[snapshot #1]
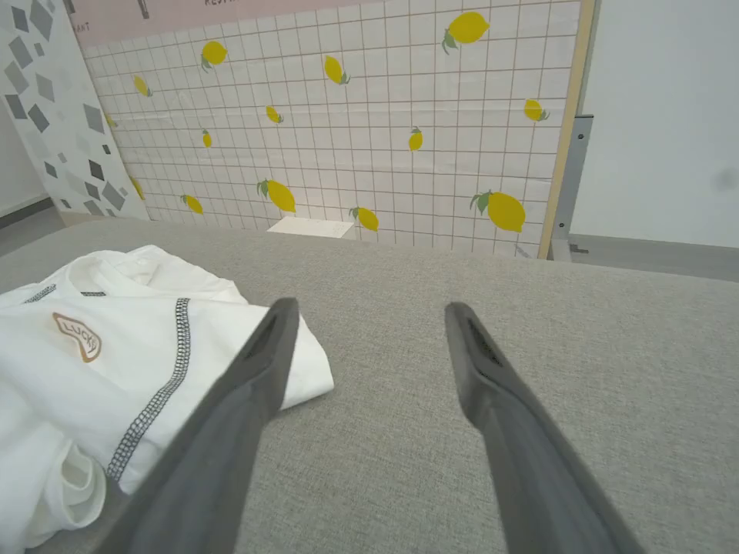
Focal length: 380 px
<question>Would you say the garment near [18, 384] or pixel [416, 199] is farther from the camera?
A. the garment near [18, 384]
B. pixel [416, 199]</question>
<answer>B.</answer>
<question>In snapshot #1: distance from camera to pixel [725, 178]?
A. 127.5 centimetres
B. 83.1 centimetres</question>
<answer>B.</answer>
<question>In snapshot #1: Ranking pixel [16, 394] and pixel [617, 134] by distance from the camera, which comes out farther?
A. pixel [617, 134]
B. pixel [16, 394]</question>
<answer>A.</answer>
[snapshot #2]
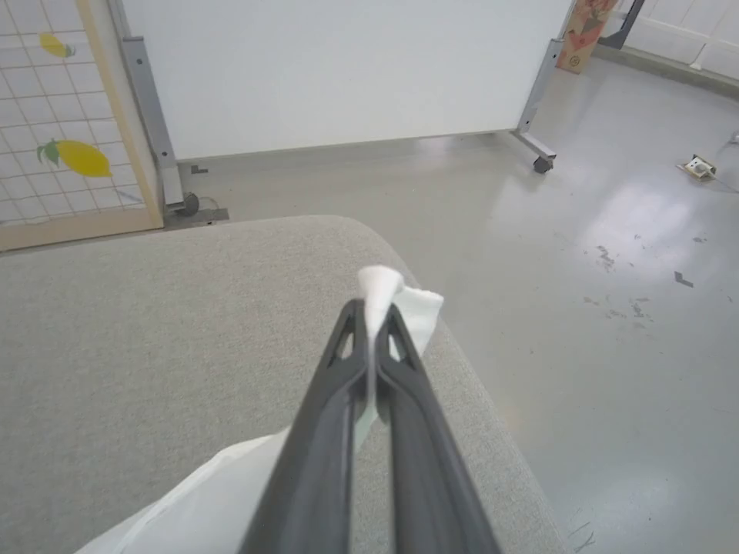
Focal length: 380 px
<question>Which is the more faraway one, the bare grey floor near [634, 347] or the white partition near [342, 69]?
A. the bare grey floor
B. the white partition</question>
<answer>B.</answer>
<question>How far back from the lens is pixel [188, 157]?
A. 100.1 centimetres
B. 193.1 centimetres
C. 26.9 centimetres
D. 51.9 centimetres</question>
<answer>A.</answer>
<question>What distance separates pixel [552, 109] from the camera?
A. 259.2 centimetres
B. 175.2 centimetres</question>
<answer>B.</answer>
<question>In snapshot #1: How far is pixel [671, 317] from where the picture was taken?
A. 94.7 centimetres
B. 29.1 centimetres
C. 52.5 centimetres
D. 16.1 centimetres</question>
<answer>B.</answer>
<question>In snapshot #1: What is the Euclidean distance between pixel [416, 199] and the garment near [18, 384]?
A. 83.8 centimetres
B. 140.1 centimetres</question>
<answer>A.</answer>
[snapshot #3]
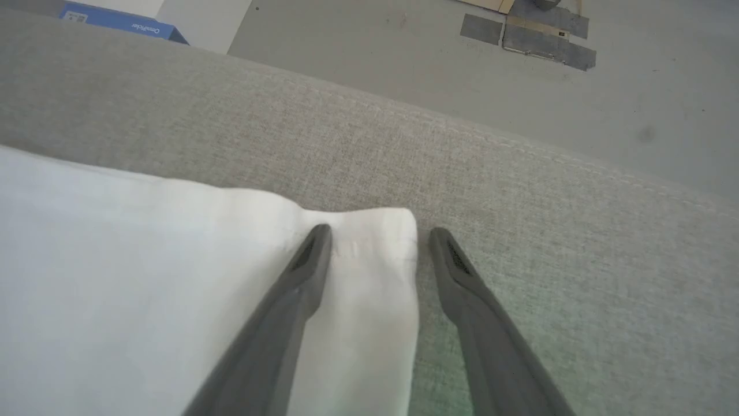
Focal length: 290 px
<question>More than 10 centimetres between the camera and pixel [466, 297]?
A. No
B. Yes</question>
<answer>A.</answer>
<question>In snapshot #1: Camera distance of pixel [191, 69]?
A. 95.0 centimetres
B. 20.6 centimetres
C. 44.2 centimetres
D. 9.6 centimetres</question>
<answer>A.</answer>
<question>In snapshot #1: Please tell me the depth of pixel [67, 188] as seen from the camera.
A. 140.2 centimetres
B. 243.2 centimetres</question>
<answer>A.</answer>
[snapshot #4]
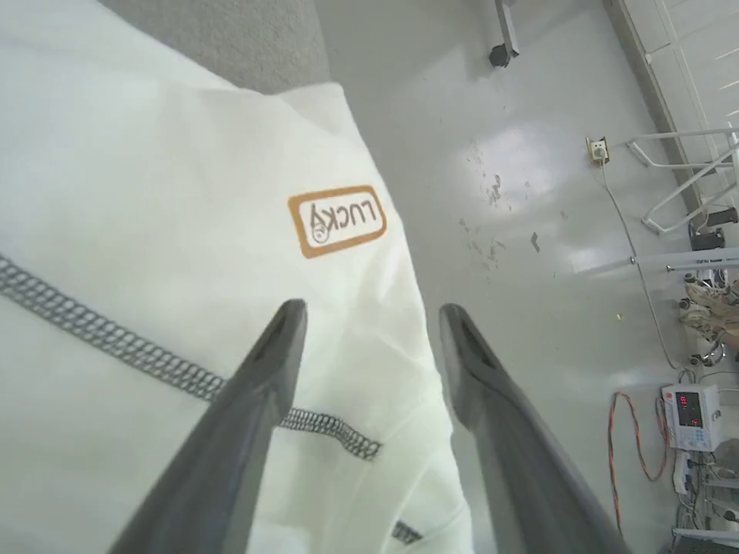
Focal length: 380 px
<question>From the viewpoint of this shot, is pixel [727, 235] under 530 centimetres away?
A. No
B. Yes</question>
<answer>B.</answer>
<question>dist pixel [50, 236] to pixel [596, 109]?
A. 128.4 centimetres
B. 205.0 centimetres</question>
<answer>B.</answer>
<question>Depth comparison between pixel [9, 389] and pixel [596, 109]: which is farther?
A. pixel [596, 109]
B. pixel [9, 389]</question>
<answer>A.</answer>
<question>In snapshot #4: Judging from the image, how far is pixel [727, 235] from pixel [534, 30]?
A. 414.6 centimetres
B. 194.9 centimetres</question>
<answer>B.</answer>
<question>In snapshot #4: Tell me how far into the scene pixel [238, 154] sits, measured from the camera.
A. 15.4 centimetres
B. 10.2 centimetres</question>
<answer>A.</answer>
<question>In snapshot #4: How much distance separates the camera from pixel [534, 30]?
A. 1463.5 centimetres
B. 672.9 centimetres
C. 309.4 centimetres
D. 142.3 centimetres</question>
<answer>D.</answer>
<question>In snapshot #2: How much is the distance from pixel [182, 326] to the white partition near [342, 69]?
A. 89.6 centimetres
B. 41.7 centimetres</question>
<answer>A.</answer>
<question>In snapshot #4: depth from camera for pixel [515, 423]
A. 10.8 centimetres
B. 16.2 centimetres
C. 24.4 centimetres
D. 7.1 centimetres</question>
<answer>D.</answer>
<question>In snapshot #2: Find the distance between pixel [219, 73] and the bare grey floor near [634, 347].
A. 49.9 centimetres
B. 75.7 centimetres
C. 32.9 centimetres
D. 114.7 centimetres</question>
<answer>D.</answer>
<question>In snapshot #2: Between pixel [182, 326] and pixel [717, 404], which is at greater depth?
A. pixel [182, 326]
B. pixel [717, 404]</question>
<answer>B.</answer>
